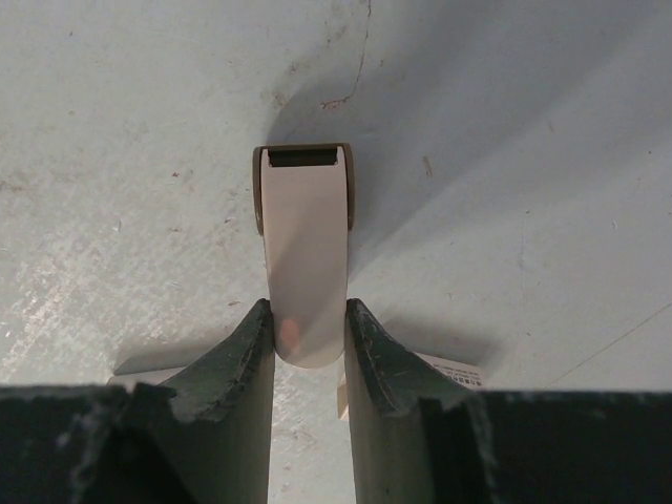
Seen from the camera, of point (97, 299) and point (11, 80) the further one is point (97, 299).
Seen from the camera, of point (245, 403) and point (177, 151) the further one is point (177, 151).
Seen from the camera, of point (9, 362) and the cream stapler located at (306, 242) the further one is point (9, 362).
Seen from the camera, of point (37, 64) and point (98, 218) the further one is point (98, 218).
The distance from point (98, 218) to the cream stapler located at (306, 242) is 73 mm.
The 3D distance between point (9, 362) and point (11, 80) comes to 115 mm.
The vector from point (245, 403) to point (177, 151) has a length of 87 mm.
